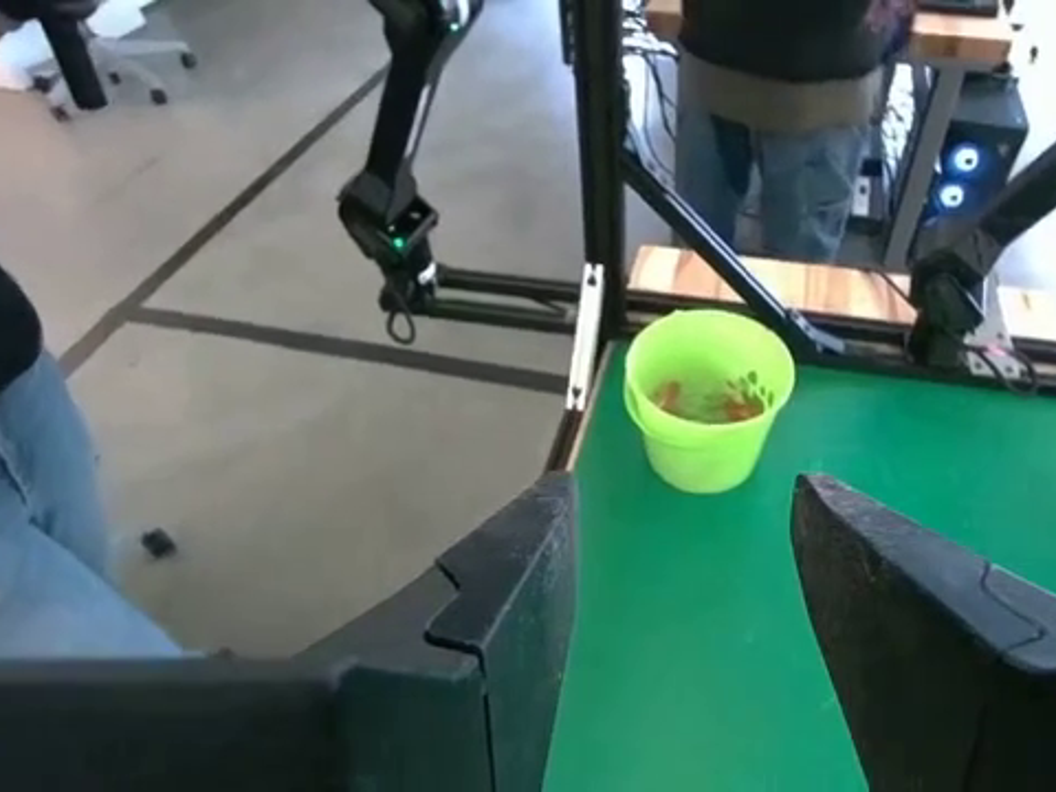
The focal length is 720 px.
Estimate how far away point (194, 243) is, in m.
2.447
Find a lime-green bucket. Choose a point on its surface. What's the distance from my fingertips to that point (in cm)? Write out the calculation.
Where the fingertips would meet: at (706, 515), depth: about 10.9 cm
Lime-green bucket: at (711, 353), depth: about 69.7 cm
Forward = object depth - fingertip depth = 69.7 - 10.9 = 58.8 cm
Right of the fingertips: about 6.2 cm
Down from the fingertips: about -5.8 cm
Distance = sqrt(forward^2 + right^2 + down^2) = sqrt(58.8^2 + 6.2^2 + (-5.8)^2) = 59.4 cm
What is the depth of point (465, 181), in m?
2.683
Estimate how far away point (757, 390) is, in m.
0.690
